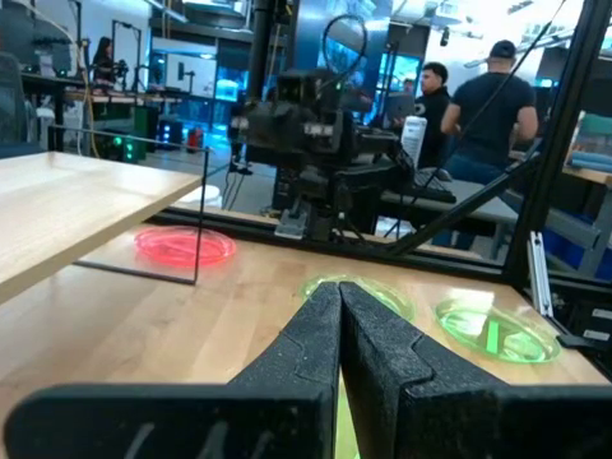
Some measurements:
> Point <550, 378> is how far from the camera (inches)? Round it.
18 inches
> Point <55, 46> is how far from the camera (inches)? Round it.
137 inches
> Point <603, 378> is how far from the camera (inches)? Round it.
19 inches
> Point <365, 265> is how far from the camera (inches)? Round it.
28 inches
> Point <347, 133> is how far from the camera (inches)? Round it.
26 inches
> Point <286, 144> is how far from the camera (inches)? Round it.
24 inches
